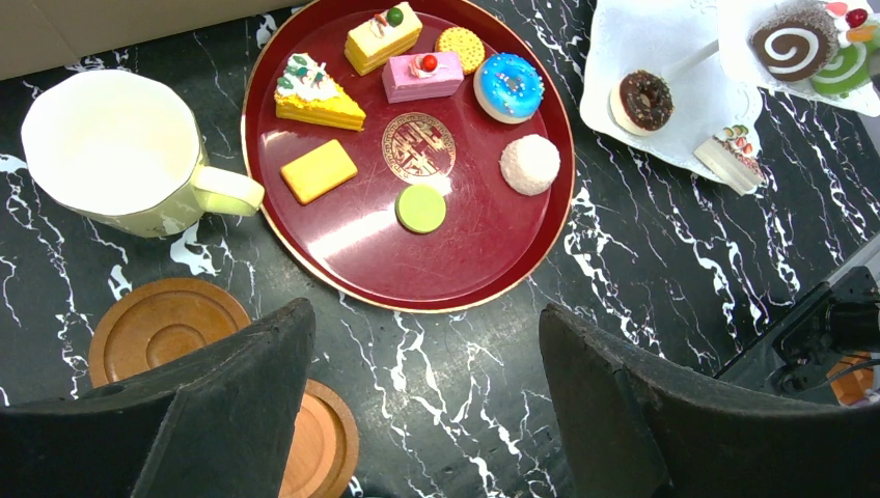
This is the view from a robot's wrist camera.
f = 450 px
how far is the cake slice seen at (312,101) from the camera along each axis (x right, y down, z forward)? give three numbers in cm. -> [-9.5, -12.1, 35.6]
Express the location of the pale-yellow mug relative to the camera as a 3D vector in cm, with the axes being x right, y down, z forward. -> [-17.4, -6.3, 24.1]
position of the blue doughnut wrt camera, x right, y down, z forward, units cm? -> [7.5, -15.8, 42.1]
